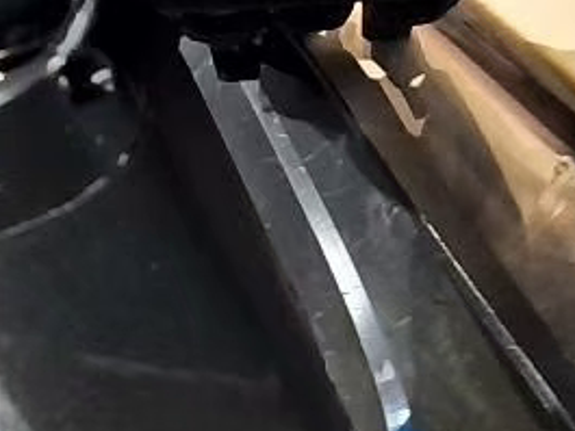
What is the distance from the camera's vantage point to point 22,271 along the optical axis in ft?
0.206

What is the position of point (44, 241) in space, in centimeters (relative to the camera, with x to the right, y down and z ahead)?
(-2.3, 0.3, 6.2)

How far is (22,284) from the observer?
0.064 m

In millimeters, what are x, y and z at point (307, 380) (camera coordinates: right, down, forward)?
(2, 21, 84)

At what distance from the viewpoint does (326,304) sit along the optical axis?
0.522 feet

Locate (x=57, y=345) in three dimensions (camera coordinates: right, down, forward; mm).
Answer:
(-24, 14, 68)

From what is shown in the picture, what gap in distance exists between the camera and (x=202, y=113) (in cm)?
7.1

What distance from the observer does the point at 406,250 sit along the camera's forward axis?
15.3cm

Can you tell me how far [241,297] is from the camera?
0.074 m

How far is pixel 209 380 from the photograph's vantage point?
0.246ft

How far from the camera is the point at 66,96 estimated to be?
0.056m

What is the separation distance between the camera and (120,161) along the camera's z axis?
61 mm
